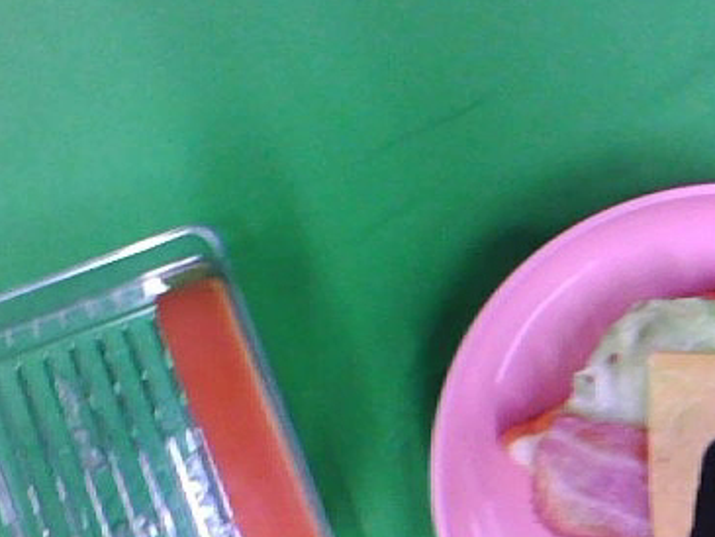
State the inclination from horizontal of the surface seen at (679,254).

Approx. 27 degrees.

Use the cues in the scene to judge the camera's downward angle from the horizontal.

Approx. 85 degrees.

